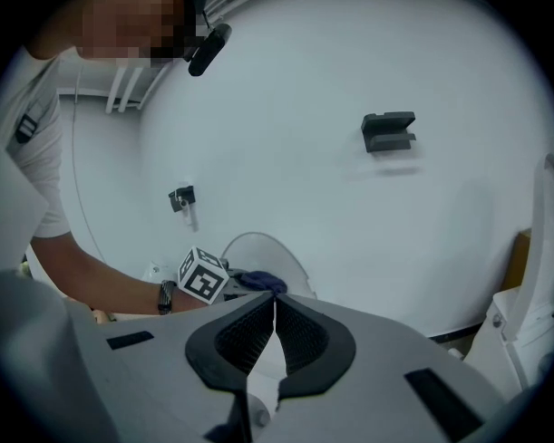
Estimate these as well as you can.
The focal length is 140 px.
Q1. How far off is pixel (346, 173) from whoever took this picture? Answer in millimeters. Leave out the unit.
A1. 448

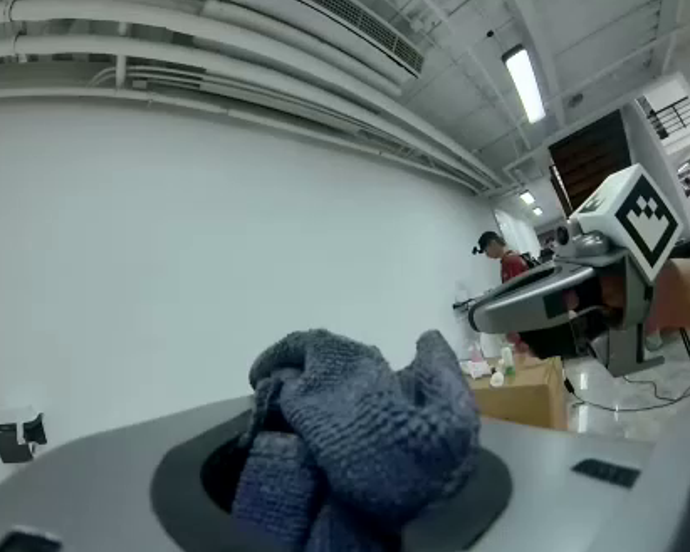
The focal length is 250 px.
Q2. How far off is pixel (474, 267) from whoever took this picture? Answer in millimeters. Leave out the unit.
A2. 2829

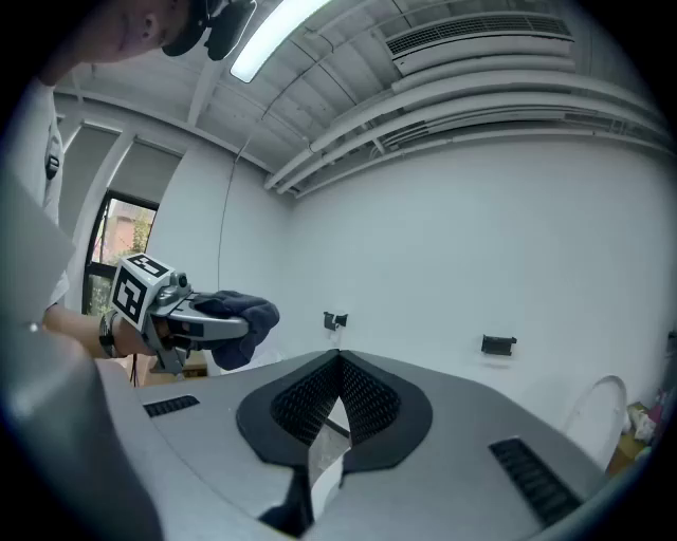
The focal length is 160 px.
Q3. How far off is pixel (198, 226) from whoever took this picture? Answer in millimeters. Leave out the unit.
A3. 1202

